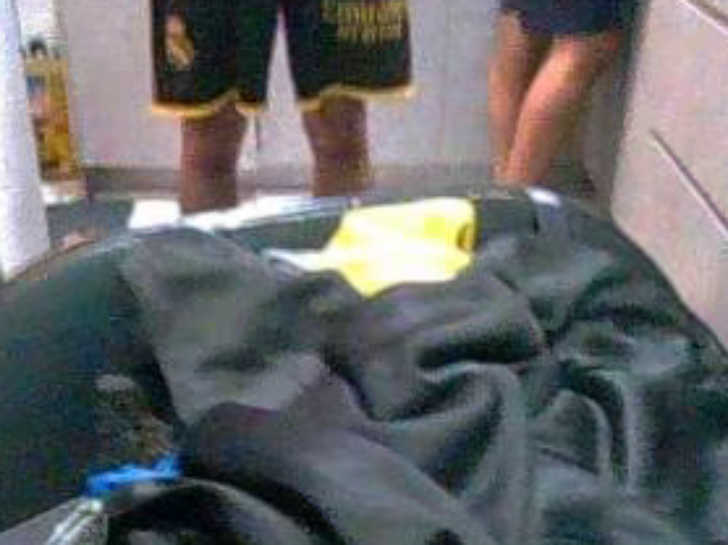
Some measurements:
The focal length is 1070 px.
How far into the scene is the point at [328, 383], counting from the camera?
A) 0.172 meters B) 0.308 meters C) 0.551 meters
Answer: B
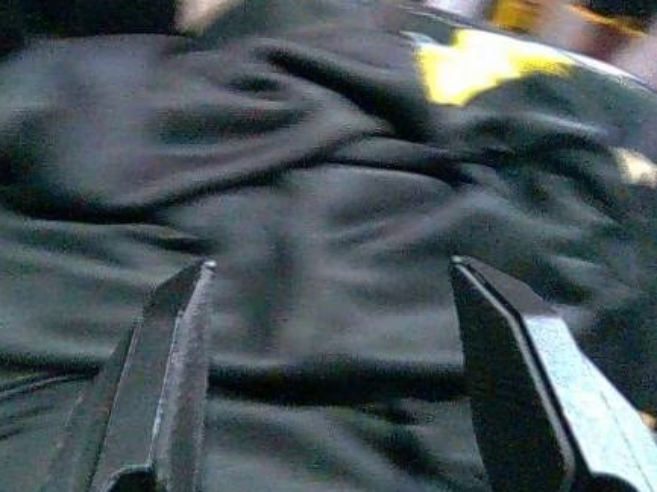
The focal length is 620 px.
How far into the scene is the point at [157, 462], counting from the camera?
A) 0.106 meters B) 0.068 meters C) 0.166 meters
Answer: B
